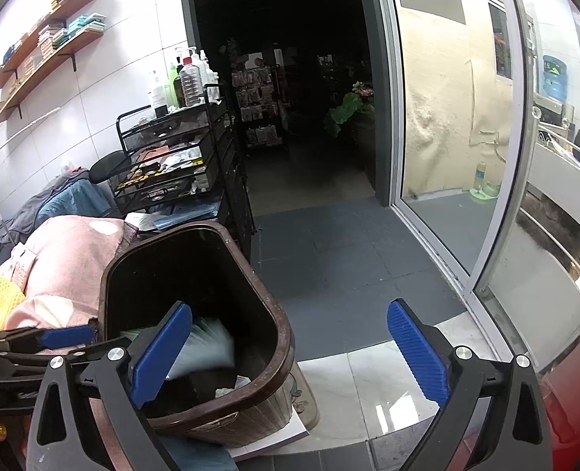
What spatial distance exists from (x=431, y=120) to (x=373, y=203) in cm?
70.0

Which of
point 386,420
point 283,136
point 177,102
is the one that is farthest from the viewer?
point 283,136

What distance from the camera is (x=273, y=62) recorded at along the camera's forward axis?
253.9cm

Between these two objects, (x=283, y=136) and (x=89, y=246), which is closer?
(x=89, y=246)

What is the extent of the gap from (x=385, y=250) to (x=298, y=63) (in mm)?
2675

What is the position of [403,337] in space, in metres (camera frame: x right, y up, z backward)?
(0.049, -0.044, -0.091)

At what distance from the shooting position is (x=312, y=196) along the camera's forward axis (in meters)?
1.822

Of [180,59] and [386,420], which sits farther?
[180,59]

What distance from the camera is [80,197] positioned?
0.910 meters

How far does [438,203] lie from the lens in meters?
1.395

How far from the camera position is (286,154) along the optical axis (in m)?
2.815

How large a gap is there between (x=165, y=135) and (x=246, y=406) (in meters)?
0.787

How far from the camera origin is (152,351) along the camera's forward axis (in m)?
0.070

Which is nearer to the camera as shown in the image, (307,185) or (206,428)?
(206,428)

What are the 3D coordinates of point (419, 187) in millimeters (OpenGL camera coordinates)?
(837, 312, -1406)

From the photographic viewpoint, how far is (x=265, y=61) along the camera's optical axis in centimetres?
254.3

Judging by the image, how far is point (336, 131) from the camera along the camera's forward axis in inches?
72.05

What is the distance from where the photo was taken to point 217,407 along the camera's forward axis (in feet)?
0.483

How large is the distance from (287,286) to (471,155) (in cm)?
155.2

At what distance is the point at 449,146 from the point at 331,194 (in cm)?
94.4

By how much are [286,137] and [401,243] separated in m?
2.494

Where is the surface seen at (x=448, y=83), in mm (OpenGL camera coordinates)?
(959, 914, -1024)

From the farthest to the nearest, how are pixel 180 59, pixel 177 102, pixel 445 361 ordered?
1. pixel 177 102
2. pixel 180 59
3. pixel 445 361
